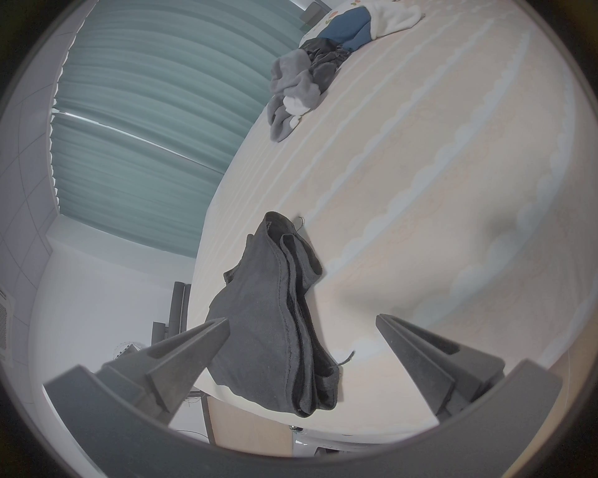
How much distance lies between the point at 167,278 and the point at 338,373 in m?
2.707

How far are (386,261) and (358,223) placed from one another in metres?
0.043

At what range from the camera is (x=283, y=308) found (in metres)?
0.155

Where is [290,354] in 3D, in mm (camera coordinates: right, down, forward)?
(-8, 107, 131)

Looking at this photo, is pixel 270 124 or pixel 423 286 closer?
pixel 423 286

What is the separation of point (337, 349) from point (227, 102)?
1696 mm

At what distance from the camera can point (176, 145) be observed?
1.173 m

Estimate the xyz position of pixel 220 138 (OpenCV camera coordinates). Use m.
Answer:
(-0.729, -0.943, 1.271)

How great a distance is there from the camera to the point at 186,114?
1.005 meters

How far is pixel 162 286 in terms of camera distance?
1.961 meters

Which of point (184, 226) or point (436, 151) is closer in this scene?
point (436, 151)

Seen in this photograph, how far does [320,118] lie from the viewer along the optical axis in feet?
0.834

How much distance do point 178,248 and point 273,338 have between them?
8.847 ft

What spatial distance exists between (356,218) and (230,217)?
472 mm

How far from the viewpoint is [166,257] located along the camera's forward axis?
206.7cm

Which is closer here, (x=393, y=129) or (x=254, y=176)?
(x=393, y=129)

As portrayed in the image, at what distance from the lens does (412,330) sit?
0.204ft

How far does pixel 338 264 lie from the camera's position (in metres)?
0.145

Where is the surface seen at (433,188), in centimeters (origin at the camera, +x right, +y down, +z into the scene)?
(10.0, -3.7, 9.5)

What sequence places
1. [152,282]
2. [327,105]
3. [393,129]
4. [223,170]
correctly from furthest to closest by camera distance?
[152,282] > [223,170] > [327,105] > [393,129]

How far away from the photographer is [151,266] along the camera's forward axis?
72.02 inches

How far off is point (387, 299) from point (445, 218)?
0.226 feet

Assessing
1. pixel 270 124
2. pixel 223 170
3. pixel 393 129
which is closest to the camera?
pixel 393 129
